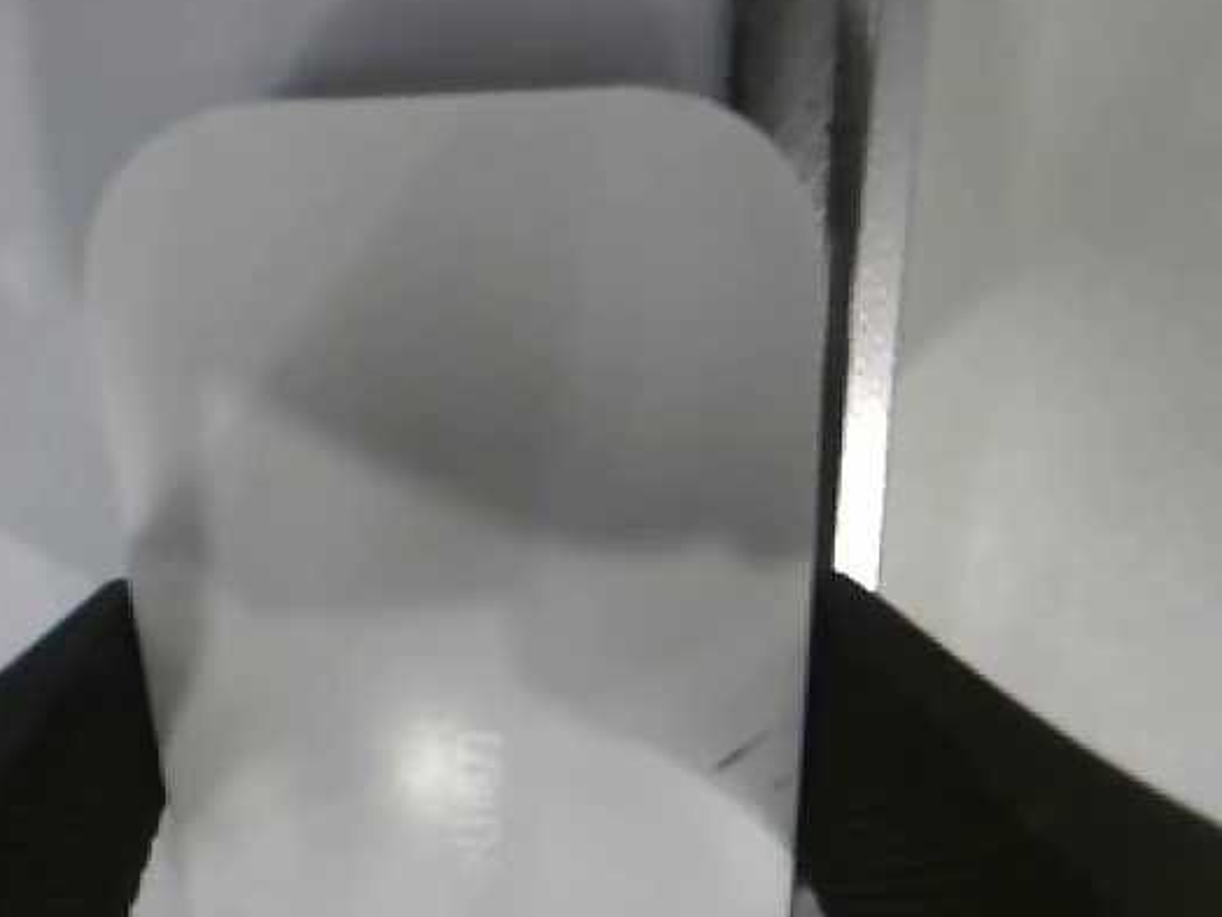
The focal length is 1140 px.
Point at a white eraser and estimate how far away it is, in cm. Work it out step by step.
Location: (465, 568)
Endpoints: (141, 549), (808, 549)
Apparent size = 808 − 141 = 667 px
Actual size ≈ 6.0 cm
Depth = focal length × actual size ÷ apparent size = 1140 × 6.0 ÷ 667 = 10.3 cm
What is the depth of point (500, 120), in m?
0.10
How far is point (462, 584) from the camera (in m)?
0.10
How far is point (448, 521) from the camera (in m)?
0.10
